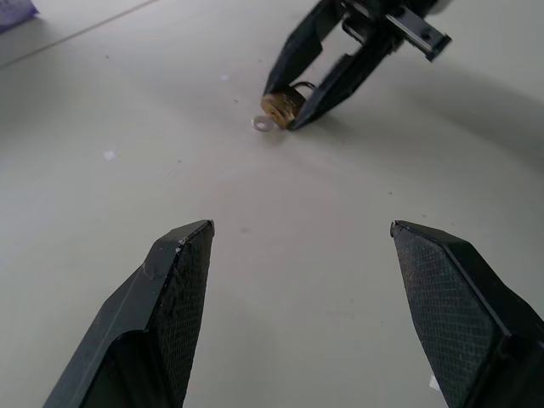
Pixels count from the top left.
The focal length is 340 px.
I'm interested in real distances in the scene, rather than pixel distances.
The segment joining point [420, 327] and point [501, 311] has a length of 2.7 cm.
Looking through the camera, point [163, 243] is about 7.6 cm away.
Looking through the camera, point [499, 379] is about 6.0 cm away.
The camera is separated from point [338, 65] by 19.8 cm.
The straight-line distance between point [270, 84] and point [163, 243] is 16.5 cm.
The actual distance between point [333, 151] and point [338, 65] is close to 5.0 cm.
The camera sees point [501, 311] at a depth of 6.1 cm.
The camera's distance to point [420, 327] comes out to 8.5 cm.
